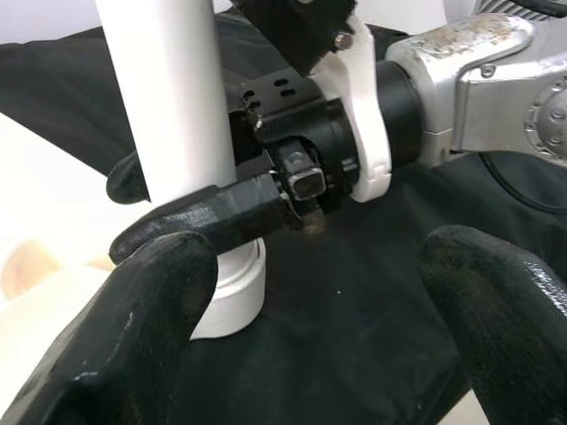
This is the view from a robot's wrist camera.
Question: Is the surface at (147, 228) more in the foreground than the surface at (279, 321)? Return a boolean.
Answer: true

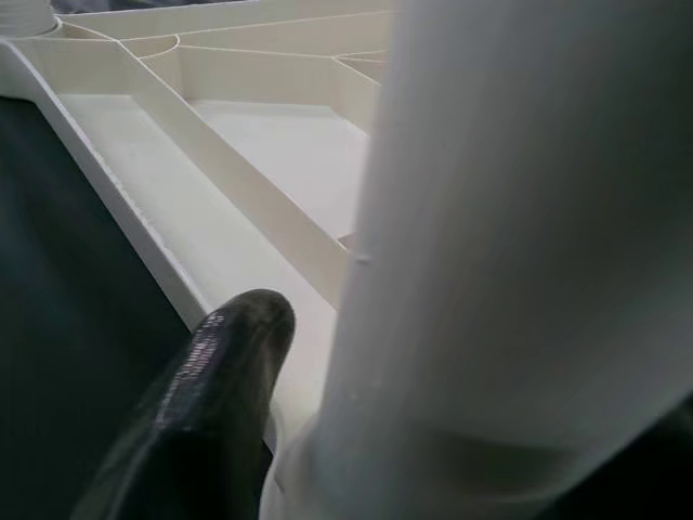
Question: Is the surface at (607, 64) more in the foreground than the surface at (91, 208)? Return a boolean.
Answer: true

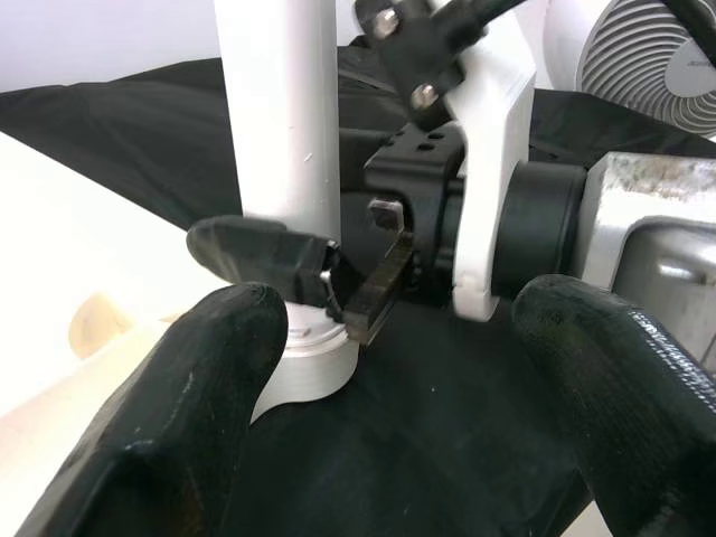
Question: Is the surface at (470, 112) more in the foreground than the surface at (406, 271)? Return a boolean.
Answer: true

